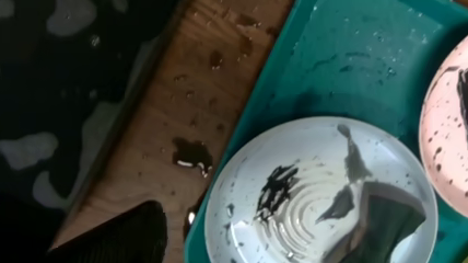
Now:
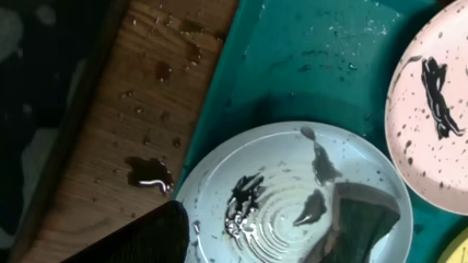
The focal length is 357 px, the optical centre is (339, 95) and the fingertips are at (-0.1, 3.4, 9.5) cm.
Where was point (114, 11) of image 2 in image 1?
[182, 3]
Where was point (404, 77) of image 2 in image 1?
[440, 85]
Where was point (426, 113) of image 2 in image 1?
[459, 122]
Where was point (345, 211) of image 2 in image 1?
[373, 208]
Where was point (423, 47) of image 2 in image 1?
[461, 58]
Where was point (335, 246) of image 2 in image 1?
[361, 241]
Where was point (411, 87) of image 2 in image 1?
[446, 95]
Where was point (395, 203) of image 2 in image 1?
[421, 206]
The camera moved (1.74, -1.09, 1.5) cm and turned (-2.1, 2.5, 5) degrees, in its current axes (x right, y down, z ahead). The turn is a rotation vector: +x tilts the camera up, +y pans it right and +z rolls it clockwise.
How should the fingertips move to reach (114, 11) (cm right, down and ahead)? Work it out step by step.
Match in image 1: (182, 3)
Lens distortion: small
Without the rotation = (182, 3) rotated by (2.1, -2.5, -5) degrees = (153, 2)
Shift in x = 153 - 114 = 39 px
Pixels from centre = 153 - 339 = -186 px
Depth = (focal length * move right - pixels from centre * move ahead) / shift = (357 * 1.74 - (-186) * 1.5) / 39 = (621.18 - (-279)) / 39 = 900.18 / 39 = 23.1 cm
Right of the camera: about -14.7 cm
Down from the camera: about -5.5 cm
From the fingertips = (right, down, depth) - fingertips = (-14.7, -5.5, 23.1) - (-0.1, 3.4, 9.5) = (-14.6, -8.9, 13.6) cm
Would the fingertips close on that exact spot? no
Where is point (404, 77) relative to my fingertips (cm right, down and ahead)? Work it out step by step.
Match in image 1: (440, 85)
Lens distortion: small
Without the rotation = (440, 85) rotated by (2.1, -2.5, -5) degrees = (422, 64)
Shift in x = 422 - 404 = 18 px
Pixels from centre = 422 - 339 = 83 px
Depth = (focal length * move right - pixels from centre * move ahead) / shift = (357 * 1.74 - 83 * 1.5) / 18 = (621.18 - 124.5) / 18 = 496.68 / 18 = 27.6 cm
Right of the camera = (x - centre x) * depth / focal length = (404 - 339) * 27.6 / 357 = 5.0 cm
Down from the camera = (y - centre y) * depth / focal length = (77 - 95) * 27.6 / 357 = -1.4 cm
From the fingertips = (right, down, depth) - fingertips = (5.0, -1.4, 27.6) - (-0.1, 3.4, 9.5) = (5.1, -4.8, 18.1) cm
Would the fingertips close on that exact spot? no
